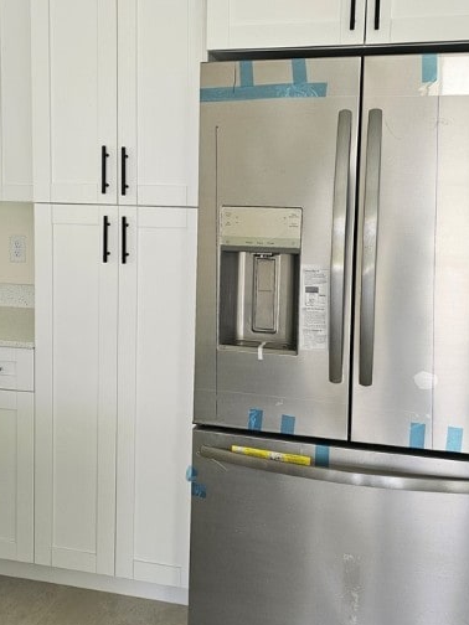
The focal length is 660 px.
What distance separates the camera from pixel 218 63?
1882mm

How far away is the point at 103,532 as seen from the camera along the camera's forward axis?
247 cm

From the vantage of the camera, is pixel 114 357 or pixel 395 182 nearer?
pixel 395 182

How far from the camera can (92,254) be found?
2.35 meters

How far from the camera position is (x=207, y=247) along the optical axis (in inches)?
77.7

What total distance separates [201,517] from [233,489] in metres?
0.15

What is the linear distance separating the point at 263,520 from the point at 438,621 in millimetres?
552

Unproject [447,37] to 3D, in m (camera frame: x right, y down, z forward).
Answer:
(0.59, -0.76, 1.75)

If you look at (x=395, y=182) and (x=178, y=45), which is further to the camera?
(x=178, y=45)

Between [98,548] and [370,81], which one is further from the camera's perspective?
[98,548]

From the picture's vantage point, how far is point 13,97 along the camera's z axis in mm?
2650

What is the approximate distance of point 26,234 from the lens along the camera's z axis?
3.02m

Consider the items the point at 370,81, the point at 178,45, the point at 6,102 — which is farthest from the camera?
the point at 6,102

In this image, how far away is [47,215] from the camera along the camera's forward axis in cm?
237

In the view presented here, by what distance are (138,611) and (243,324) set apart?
3.89 ft

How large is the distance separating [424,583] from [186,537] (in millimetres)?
846

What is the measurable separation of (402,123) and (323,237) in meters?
0.38

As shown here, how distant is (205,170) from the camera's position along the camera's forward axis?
195 centimetres

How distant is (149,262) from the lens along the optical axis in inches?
90.5

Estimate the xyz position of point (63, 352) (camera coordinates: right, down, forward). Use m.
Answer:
(-0.62, 0.14, 2.44)

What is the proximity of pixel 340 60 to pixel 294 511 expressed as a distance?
130 centimetres

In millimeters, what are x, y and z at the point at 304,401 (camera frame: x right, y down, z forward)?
(204, 255, 1941)

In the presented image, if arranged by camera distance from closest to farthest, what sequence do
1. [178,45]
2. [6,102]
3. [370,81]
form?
[370,81] < [178,45] < [6,102]
